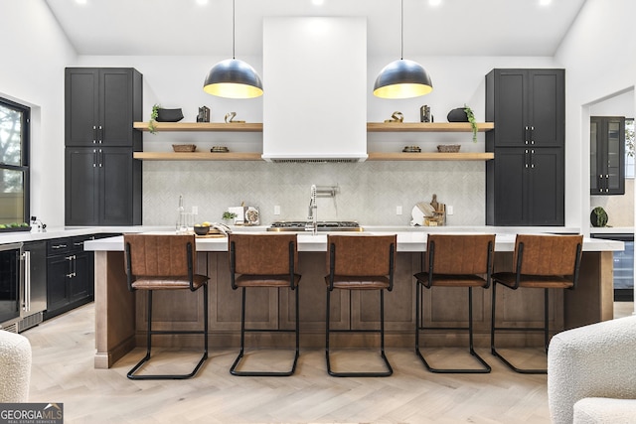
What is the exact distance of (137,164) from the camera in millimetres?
5562

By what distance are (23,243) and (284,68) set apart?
3.38 metres

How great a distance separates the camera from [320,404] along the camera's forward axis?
7.82 ft

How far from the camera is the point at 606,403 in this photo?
4.22 feet

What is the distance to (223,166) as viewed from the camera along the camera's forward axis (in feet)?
19.0

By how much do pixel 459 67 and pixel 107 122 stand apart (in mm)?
4833

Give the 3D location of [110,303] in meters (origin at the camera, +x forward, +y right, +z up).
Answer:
(2.94, -1.48, -0.65)

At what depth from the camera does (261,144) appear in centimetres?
580

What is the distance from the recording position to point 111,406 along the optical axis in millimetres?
2363

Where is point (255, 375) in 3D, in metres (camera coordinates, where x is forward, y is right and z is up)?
(2.78, -0.42, -1.11)

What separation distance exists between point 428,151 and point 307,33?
2280mm

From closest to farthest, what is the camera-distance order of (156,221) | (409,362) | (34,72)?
(409,362) → (34,72) → (156,221)

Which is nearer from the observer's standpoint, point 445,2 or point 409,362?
point 409,362

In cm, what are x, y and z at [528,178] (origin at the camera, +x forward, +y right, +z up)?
(539, 275, 44)

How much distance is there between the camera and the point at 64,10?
5.12 meters

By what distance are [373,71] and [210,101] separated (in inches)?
91.8

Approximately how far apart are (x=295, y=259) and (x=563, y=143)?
443 cm

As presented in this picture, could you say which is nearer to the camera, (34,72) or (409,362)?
(409,362)

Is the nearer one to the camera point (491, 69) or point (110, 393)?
point (110, 393)

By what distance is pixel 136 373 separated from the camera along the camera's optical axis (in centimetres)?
280

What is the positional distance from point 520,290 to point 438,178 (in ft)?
9.04

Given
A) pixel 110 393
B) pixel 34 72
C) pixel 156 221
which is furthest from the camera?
pixel 156 221

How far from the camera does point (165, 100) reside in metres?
5.80
